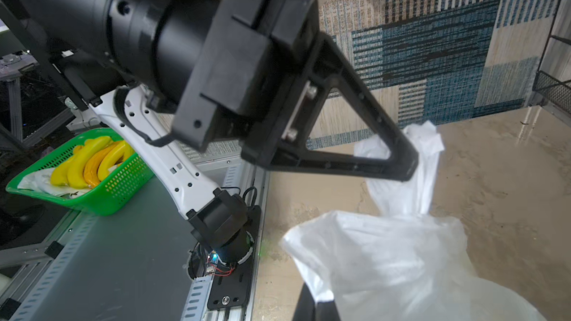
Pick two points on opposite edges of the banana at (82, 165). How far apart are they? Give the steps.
Real size ≈ 15.0 cm
Opposite edges: (72, 186), (99, 136)
Size in the image = sqrt((99 - 72)^2 + (186 - 136)^2) = 57 px
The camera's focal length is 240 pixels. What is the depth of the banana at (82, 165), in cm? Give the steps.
Distance from the camera = focal length * real size / size in the image = 240 * 15.0 / 57 = 63.2 cm
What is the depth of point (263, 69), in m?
0.089
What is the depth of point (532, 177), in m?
0.480
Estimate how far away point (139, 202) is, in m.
0.657
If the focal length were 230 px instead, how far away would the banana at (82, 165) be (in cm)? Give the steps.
Distance from the camera = focal length * real size / size in the image = 230 * 15.0 / 57 = 60.5 cm
